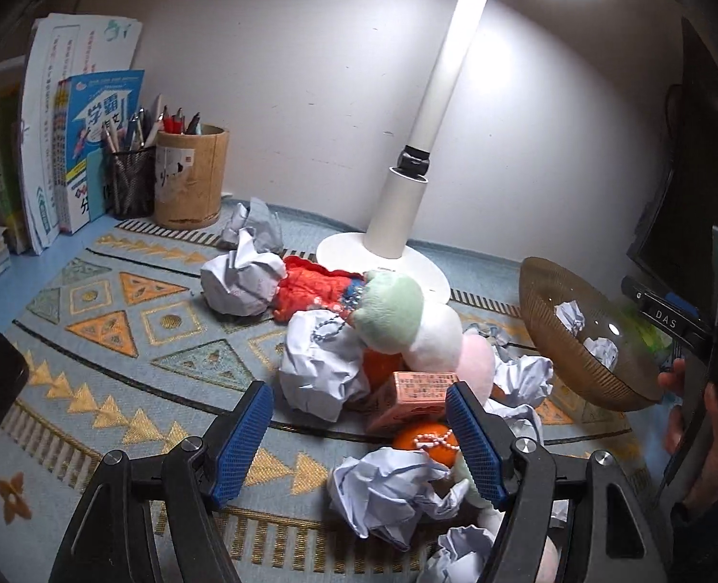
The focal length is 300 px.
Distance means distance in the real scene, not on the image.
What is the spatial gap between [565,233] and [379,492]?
0.478 m

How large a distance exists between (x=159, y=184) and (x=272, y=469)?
1.056ft

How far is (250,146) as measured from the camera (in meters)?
0.338

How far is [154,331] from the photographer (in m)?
0.185

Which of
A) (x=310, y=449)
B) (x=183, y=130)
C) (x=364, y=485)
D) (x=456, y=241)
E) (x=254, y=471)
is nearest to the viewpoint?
(x=364, y=485)

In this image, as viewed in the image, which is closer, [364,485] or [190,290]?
[364,485]

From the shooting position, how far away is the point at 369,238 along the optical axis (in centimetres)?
34.0

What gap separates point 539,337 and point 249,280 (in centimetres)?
29.9

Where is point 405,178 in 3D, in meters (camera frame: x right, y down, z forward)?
(0.048, -0.118, 0.289)

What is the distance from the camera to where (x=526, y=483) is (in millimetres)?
54

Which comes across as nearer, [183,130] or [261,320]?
[261,320]

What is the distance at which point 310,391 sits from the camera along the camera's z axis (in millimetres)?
153

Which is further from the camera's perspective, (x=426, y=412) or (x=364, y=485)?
(x=426, y=412)

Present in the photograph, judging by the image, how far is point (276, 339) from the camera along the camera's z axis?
0.714ft

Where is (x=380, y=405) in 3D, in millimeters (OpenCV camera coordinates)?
(12, 64, 157)

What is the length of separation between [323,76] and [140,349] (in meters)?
0.349

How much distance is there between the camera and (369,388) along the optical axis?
0.574ft

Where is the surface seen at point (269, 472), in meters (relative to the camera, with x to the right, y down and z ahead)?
(-0.050, 0.099, 0.135)

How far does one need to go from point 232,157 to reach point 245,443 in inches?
14.79

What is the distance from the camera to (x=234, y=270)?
0.199 metres

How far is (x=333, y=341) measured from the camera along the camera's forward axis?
0.166 m

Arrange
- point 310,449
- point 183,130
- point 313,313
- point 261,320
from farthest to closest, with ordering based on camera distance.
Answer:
point 183,130
point 261,320
point 313,313
point 310,449
